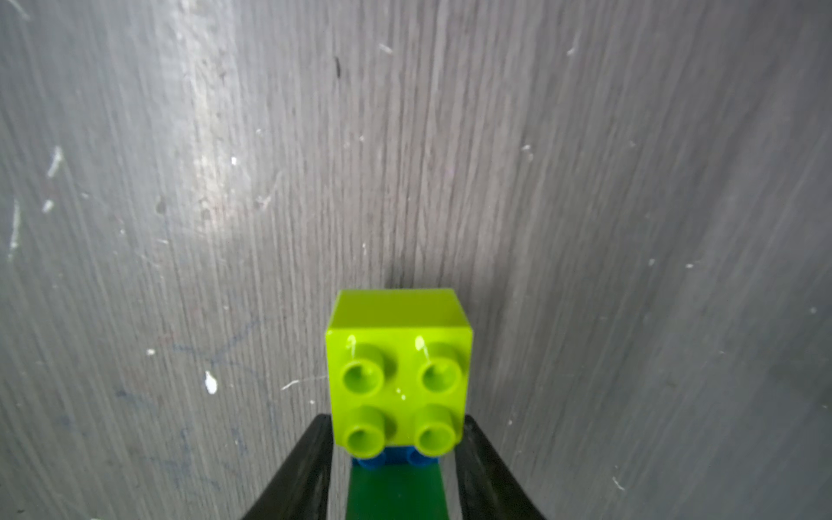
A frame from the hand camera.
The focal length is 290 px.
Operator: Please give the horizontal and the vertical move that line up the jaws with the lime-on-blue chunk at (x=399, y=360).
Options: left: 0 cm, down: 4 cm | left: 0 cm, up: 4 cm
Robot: left: 0 cm, up: 4 cm
